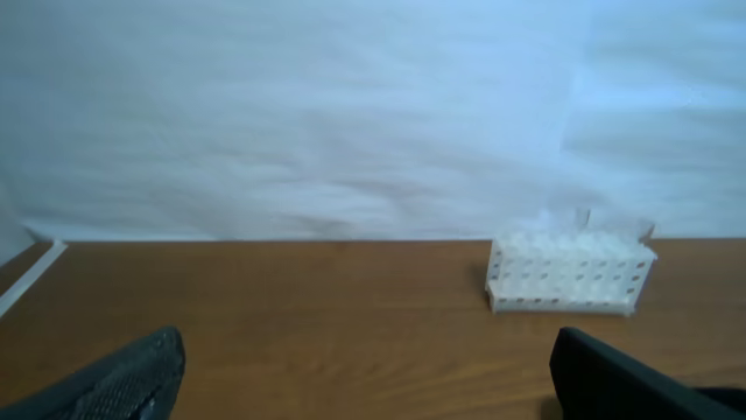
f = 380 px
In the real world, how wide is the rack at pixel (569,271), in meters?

0.099 m or so.

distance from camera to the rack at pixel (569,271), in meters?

Maybe 0.459 m.

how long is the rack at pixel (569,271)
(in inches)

Probably 7.3 in.

